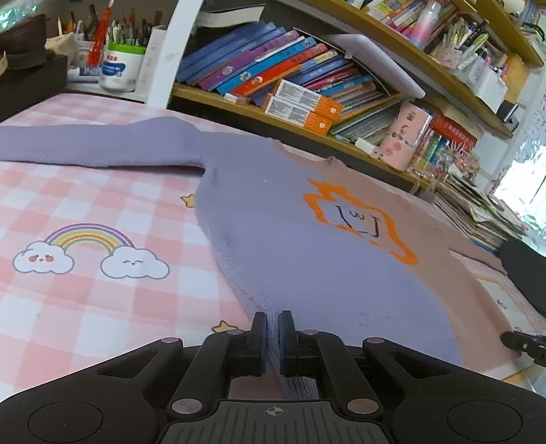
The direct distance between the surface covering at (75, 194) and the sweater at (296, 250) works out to 19.1 cm.
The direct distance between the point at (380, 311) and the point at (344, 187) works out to 28.5 cm.
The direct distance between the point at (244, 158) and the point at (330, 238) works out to 17.0 cm.
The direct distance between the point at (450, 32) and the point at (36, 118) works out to 88.5 cm.
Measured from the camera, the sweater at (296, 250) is 24.2 cm away.
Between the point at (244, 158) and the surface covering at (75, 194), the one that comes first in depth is the surface covering at (75, 194).
